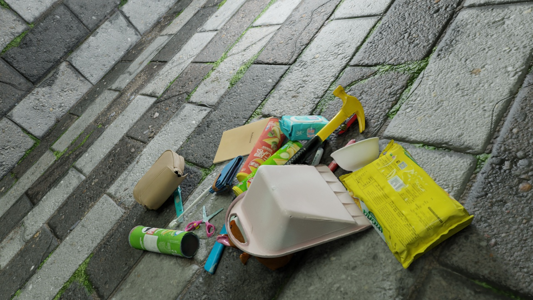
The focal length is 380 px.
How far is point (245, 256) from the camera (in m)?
0.825
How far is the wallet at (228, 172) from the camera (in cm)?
111.5
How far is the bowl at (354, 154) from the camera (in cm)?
89.2
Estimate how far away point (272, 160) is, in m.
0.970
